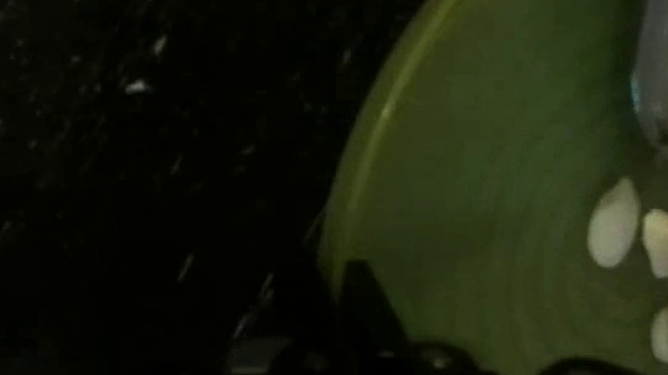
Give the depth of the plate seen at (505, 135) relative to the camera. Reply in plain English. Looks like 20.3 cm.
Looking at this photo, what's the depth of the spot at pixel (343, 290)? Reply in plain English. The depth is 15.8 cm.
From the camera, how far is the spot at pixel (301, 81)? Reply in plain English. It's about 20.4 cm away.
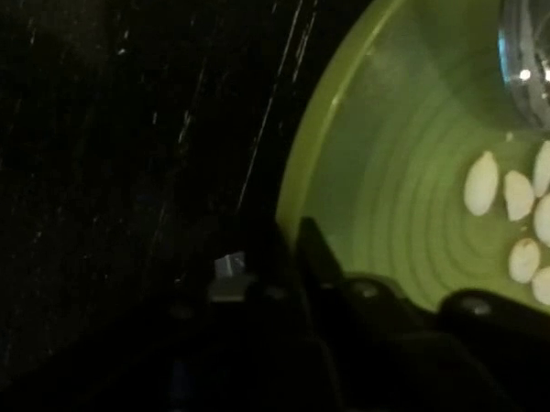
Give the depth of the spot at pixel (72, 201) relative to the camera. Reply in plain English. Looks like 38.6 cm.
Looking at this photo, what's the depth of the spot at pixel (21, 277)? Reply in plain English. The depth is 38.2 cm.
From the camera, how far is the spot at pixel (127, 259)? Reply in plain English. It's about 41.4 cm away.
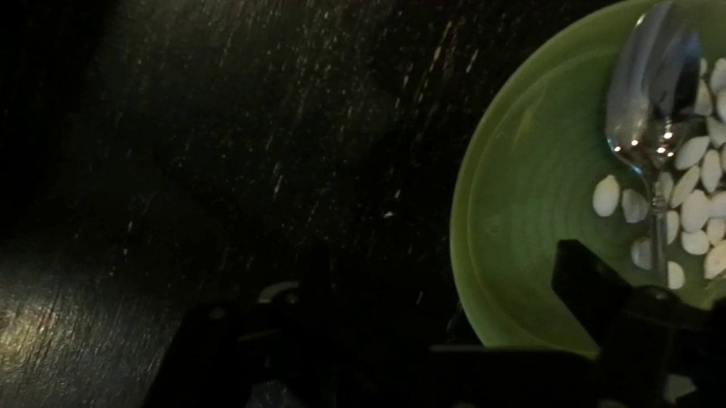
Give the depth of the spot at pixel (169, 79) relative to the camera. Reply in plain English. Looks like 16.9 cm.
Looking at this photo, what's the depth of the greenish plate seen at (510, 198)? Reply in plain English. The depth is 19.5 cm.
From the camera, how far is the dark table seen at (227, 142)? Reply in plain English. It's about 17.7 cm away.
